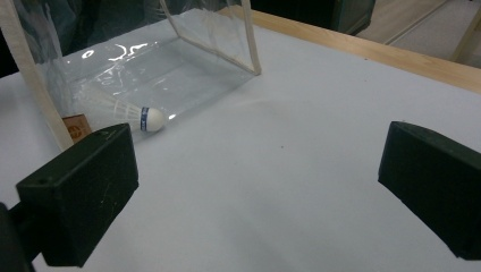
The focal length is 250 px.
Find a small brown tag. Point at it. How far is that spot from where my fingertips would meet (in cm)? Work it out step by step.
Where the fingertips would meet: pixel (259, 154), depth ≈ 11.2 cm
Small brown tag: pixel (76, 128), depth ≈ 22.0 cm
Ahead = object depth - fingertip depth = 22.0 - 11.2 = 10.8 cm
Right of the fingertips ≈ -15.6 cm
Down from the fingertips ≈ -1.5 cm
Total distance = √(ahead² + right² + down²) = √(10.8² + (-15.6)² + (-1.5)²) = 19.0 cm
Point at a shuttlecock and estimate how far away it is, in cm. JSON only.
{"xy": [138, 116], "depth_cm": 25.6}
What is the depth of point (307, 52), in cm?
36.8
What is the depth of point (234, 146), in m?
0.248
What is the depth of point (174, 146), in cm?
25.5
